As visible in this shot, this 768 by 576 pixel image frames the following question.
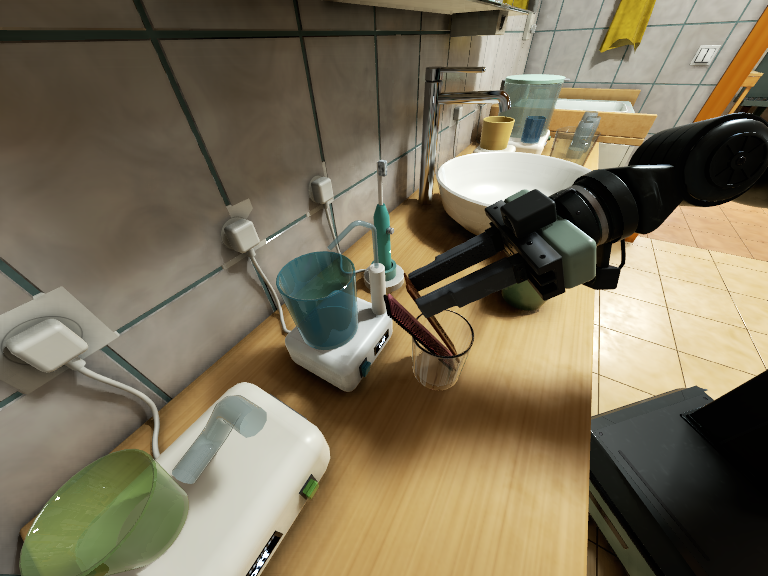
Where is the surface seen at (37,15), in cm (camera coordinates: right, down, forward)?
(-26.0, -20.5, 20.3)

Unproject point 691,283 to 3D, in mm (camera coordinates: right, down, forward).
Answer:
(1972, -29, 1734)

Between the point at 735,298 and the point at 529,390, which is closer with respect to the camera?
the point at 529,390

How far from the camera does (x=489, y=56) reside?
1121 millimetres

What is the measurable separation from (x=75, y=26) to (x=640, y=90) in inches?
96.04

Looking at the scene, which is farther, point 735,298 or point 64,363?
point 735,298

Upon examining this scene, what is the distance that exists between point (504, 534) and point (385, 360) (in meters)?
0.237

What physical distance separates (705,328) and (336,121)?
2145mm

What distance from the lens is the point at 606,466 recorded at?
815 millimetres

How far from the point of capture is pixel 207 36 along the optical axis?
0.972 feet

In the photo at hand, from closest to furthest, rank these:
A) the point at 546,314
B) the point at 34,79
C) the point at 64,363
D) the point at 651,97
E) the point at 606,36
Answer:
the point at 34,79 < the point at 64,363 < the point at 546,314 < the point at 606,36 < the point at 651,97

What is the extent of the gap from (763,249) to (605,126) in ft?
6.476

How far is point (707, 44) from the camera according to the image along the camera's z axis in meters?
1.415

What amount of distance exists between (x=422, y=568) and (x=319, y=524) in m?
0.109

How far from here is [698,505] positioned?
0.722m

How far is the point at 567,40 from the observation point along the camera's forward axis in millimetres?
1652

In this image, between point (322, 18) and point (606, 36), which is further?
point (606, 36)

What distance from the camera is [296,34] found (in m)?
0.382

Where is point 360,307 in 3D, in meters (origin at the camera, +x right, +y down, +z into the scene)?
(-0.037, 0.031, 0.425)

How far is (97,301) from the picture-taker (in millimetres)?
286

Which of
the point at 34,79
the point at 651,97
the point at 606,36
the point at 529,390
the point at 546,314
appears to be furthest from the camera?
the point at 651,97

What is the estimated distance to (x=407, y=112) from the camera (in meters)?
0.704

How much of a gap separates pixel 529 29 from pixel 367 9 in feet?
5.194
